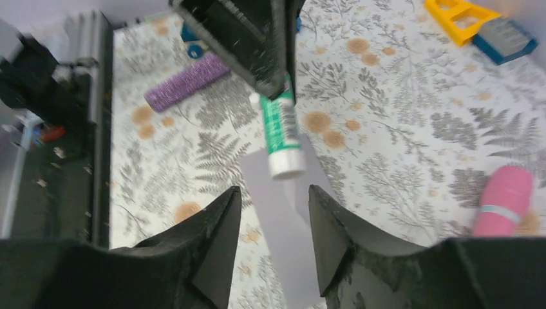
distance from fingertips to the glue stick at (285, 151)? The fingertips are 2.3 centimetres from the glue stick at (285, 151).
